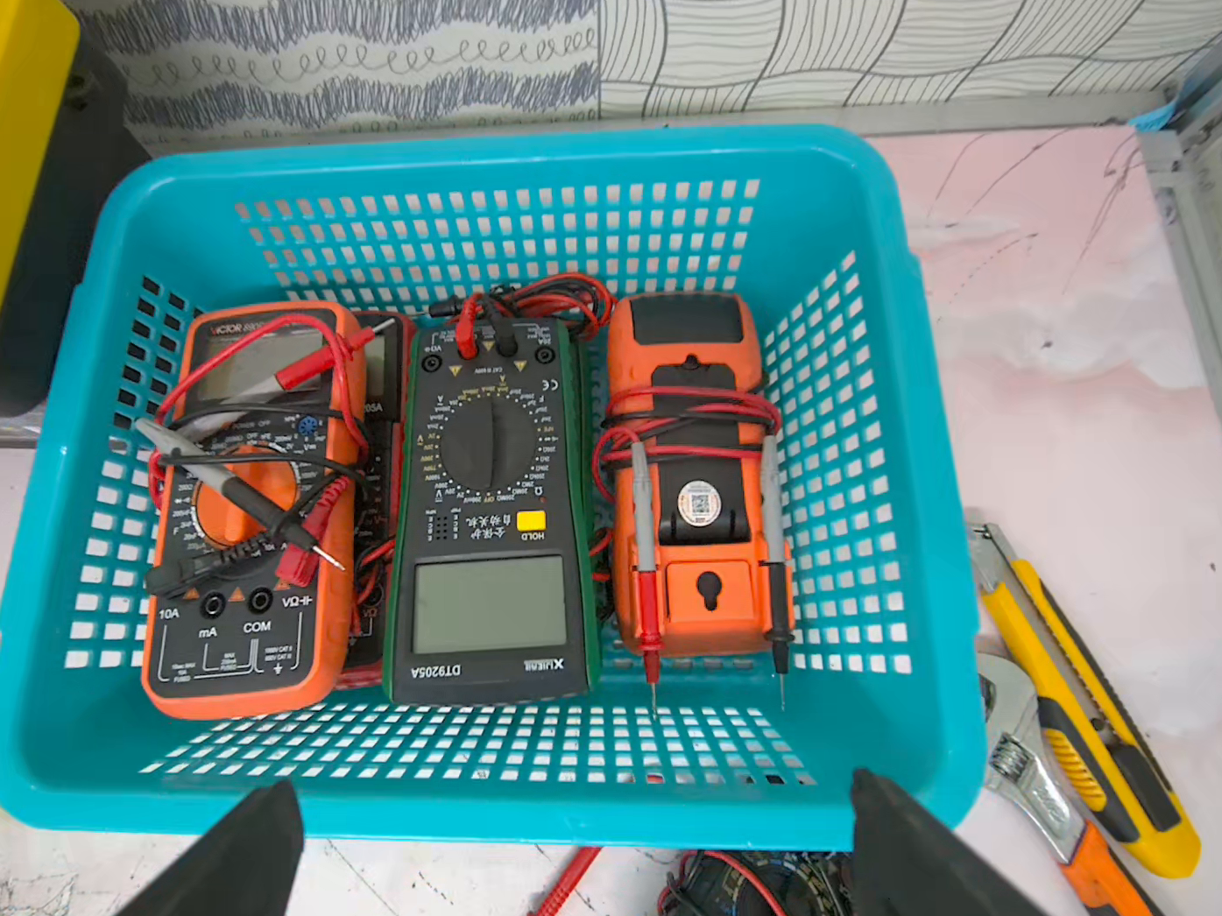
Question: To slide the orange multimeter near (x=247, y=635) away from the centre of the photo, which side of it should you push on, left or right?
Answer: right

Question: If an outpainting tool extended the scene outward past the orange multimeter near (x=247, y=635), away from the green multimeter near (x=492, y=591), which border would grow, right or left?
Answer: left

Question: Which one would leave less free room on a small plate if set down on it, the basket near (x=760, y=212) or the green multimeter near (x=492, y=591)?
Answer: the basket

